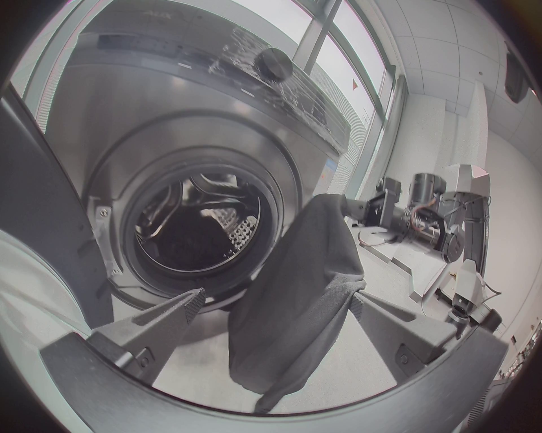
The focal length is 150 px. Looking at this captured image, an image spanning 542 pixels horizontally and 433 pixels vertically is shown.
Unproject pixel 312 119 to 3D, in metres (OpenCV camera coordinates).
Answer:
(0.081, -0.187, 0.244)

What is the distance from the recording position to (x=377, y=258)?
1.909 metres

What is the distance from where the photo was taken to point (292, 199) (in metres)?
0.338

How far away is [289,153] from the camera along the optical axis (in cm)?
26.4

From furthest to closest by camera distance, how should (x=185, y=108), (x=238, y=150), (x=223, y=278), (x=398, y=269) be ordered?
(x=398, y=269) → (x=223, y=278) → (x=238, y=150) → (x=185, y=108)

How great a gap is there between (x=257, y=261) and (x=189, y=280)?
0.185 m

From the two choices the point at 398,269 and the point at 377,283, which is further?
the point at 398,269

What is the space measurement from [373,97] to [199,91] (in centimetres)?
226.1

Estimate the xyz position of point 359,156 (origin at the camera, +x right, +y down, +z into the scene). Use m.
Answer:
(1.202, -0.821, 1.710)

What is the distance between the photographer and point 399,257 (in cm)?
185.8

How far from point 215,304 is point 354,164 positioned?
2100 mm

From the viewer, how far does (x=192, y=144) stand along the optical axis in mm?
172

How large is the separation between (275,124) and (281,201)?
0.533 feet

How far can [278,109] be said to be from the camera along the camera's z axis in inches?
7.96

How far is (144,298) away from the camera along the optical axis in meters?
0.224

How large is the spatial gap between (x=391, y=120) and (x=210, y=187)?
2548 millimetres

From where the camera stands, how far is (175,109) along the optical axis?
0.439 feet

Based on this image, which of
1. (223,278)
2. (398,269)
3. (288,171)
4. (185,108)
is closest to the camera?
(185,108)

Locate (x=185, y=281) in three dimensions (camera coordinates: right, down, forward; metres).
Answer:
(-0.212, 0.163, 0.316)

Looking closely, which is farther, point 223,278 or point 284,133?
point 223,278

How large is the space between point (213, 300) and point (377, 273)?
1.866 meters

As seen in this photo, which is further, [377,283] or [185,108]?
[377,283]

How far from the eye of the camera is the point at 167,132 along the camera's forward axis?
14.4 cm
